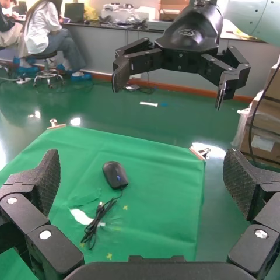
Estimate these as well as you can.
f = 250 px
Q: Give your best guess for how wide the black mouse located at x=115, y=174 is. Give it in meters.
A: roughly 0.060 meters
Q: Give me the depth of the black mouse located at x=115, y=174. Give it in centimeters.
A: roughly 72.2 centimeters
